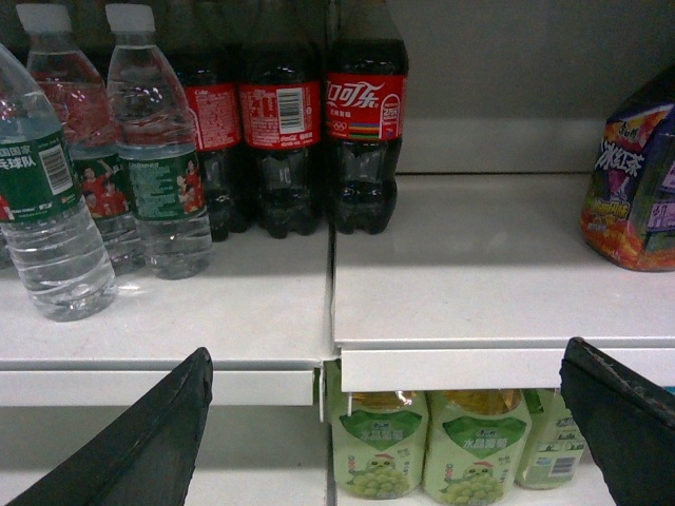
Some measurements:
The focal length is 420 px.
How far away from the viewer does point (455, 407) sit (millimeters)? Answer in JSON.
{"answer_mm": 389}
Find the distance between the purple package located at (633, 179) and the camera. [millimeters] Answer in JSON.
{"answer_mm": 361}
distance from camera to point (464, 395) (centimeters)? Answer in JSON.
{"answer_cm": 37.4}
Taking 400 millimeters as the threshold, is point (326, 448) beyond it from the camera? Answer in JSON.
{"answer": true}
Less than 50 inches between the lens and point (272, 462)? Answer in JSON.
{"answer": true}
